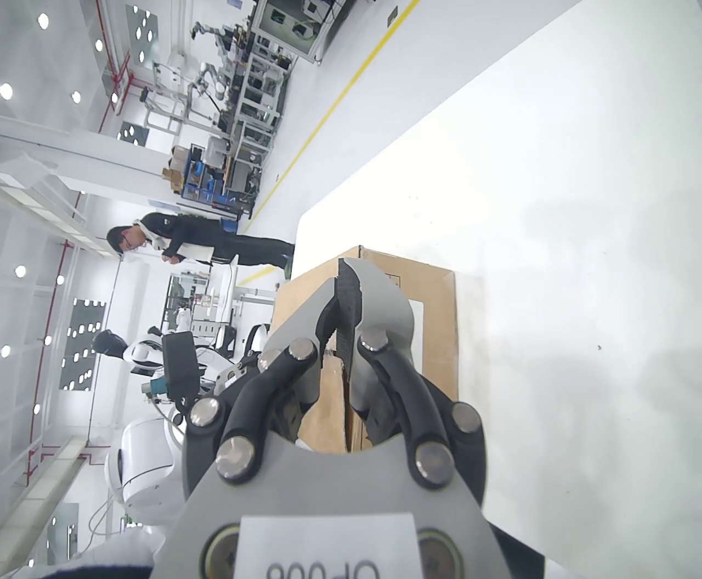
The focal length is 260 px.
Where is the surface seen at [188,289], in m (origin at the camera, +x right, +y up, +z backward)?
(-3.228, -0.136, -5.537)

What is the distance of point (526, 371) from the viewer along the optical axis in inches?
10.63

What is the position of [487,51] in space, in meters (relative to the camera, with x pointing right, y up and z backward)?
(0.651, 1.029, -1.078)

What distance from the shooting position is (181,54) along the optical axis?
4.661m

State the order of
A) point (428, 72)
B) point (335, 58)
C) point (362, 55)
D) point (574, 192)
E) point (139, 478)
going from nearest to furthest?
point (574, 192)
point (139, 478)
point (428, 72)
point (362, 55)
point (335, 58)

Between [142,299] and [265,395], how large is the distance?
7.076 metres

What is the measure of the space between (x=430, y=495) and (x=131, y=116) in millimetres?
7616

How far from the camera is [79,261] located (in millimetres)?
5485

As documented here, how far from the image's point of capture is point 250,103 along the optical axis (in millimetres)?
4098

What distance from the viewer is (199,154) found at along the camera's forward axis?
14.885 ft

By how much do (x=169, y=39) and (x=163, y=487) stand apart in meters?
7.101

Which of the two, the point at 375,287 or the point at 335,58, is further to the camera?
the point at 335,58

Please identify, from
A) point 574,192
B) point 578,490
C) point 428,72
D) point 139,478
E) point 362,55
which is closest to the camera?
point 578,490

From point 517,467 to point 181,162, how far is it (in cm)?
564.6

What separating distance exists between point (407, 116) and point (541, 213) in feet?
5.109

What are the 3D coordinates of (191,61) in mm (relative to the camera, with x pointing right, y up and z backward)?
(-2831, 4202, -4702)

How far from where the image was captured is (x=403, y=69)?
1620 mm

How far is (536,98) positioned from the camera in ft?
0.958

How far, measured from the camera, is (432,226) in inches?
16.44

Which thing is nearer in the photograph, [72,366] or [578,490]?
[578,490]

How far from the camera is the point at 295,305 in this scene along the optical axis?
445 millimetres

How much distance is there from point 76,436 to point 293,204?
6.505 m

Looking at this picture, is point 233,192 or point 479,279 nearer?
point 479,279
